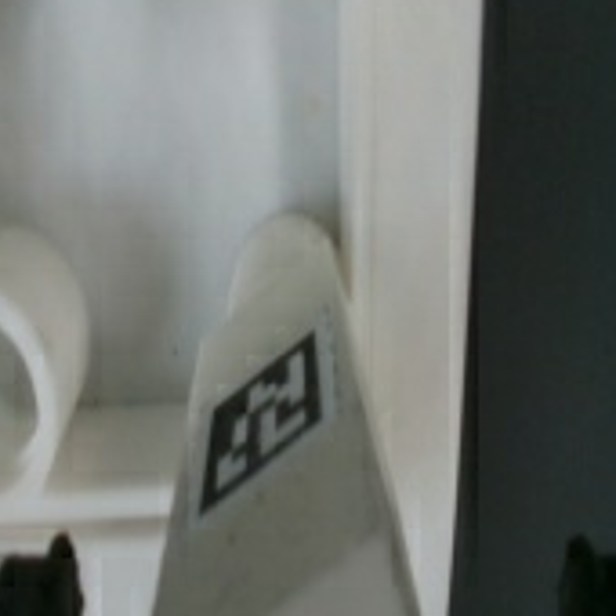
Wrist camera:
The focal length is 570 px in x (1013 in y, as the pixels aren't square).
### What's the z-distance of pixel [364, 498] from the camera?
About 68 mm

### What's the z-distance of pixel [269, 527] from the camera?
About 73 mm

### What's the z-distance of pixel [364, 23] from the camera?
About 112 mm

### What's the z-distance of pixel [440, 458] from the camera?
About 132 mm

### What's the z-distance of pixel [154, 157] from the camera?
About 139 mm

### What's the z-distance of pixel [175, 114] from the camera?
About 138 mm

